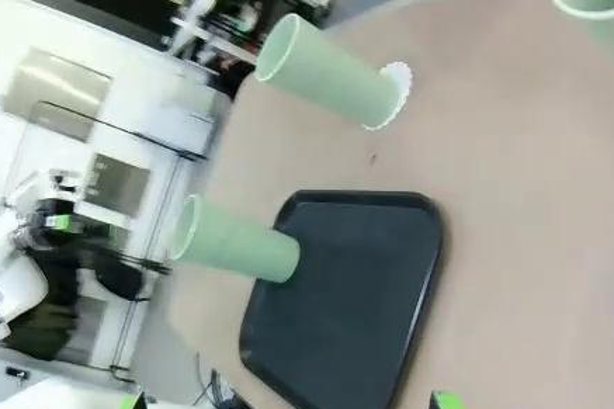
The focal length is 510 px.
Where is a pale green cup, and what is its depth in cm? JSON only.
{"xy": [215, 239], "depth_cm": 61.5}
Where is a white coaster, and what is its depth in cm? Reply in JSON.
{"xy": [396, 70], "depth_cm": 60.9}
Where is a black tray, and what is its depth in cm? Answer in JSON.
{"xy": [328, 335], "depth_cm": 58.1}
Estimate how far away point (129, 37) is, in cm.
414.3
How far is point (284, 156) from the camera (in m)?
0.82
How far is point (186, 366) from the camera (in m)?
3.27
